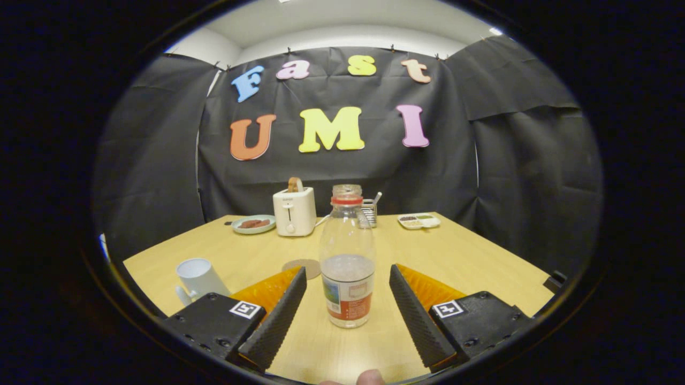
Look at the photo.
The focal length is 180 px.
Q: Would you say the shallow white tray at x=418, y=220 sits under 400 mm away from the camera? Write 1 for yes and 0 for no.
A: 0
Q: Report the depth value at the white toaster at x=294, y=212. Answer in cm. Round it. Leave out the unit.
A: 54
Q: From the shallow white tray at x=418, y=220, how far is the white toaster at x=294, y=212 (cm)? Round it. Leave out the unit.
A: 44
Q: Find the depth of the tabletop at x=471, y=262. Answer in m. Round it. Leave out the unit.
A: 0.32
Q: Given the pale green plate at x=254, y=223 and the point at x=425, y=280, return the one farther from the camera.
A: pale green plate at x=254, y=223
